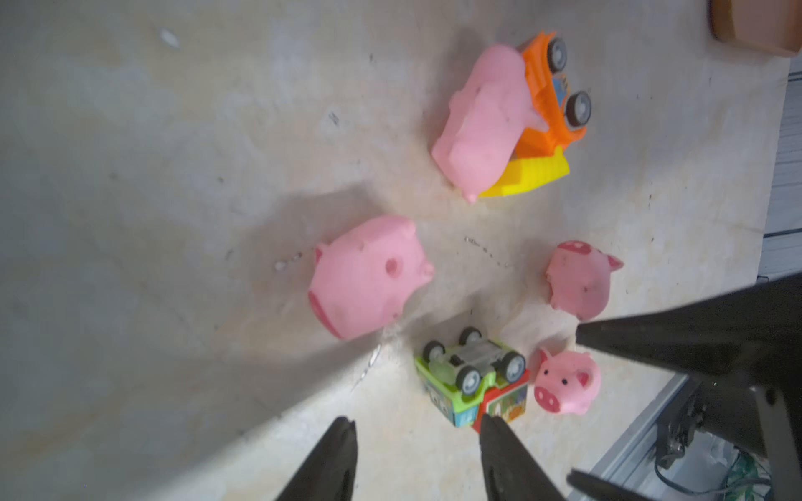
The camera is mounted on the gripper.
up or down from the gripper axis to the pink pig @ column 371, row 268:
up
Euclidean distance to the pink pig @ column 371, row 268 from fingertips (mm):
50
